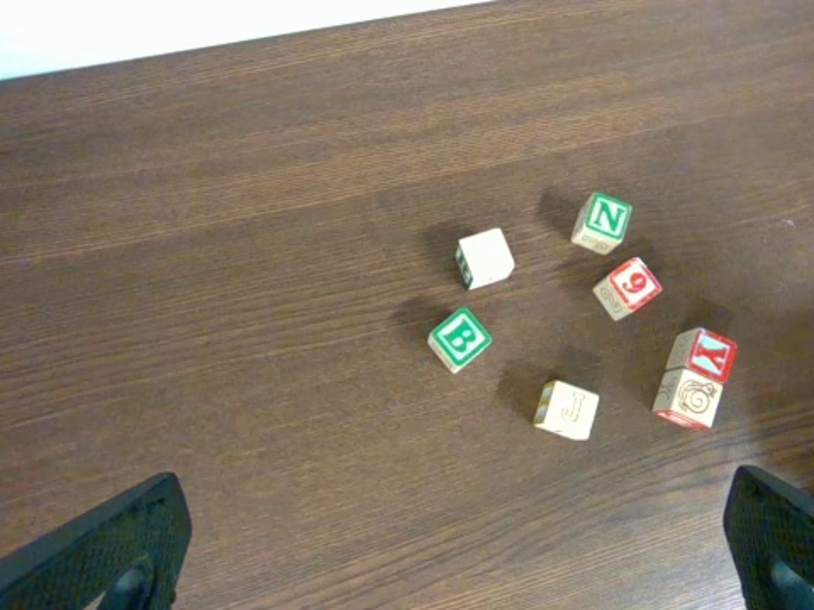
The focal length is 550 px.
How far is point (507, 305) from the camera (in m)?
0.40
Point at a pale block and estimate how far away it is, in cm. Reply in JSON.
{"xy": [484, 256], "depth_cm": 37.7}
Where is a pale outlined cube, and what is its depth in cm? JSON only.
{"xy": [567, 404], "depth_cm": 35.7}
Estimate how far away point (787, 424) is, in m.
0.40
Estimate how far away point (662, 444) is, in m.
0.39
